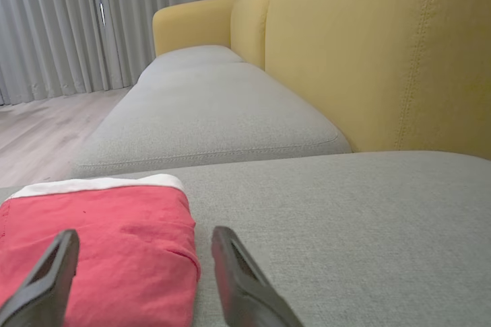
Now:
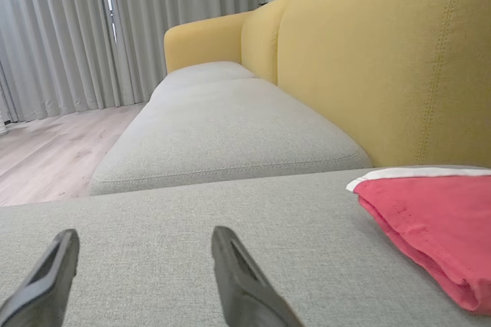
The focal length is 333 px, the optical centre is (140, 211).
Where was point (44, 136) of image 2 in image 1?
[30, 119]
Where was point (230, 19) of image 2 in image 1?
[220, 2]
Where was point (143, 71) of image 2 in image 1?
[132, 54]
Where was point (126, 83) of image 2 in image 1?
[115, 66]
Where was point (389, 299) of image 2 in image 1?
[351, 282]
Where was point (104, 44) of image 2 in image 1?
[91, 25]
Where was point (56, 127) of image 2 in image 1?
[42, 111]
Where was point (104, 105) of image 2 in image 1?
[91, 89]
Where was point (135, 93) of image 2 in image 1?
[124, 77]
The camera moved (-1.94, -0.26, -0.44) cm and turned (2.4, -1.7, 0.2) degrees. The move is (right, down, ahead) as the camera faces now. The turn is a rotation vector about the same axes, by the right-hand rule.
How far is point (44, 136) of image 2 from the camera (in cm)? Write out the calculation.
Match in image 1: (30, 119)
Lens distortion: small
With the camera's turn undone = (30, 119) rotated by (-2.4, 1.7, -0.2) degrees = (42, 135)
Shift in x = 42 - 44 = -2 px, too small to triangulate
Estimated depth ≈ 293.1 cm
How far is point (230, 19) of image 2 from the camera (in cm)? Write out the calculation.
Match in image 1: (220, 2)
Lens distortion: small
With the camera's turn undone = (220, 2) rotated by (-2.4, 1.7, -0.2) degrees = (228, 19)
Shift in x = 228 - 230 = -2 px, too small to triangulate
Estimated depth ≈ 251.3 cm
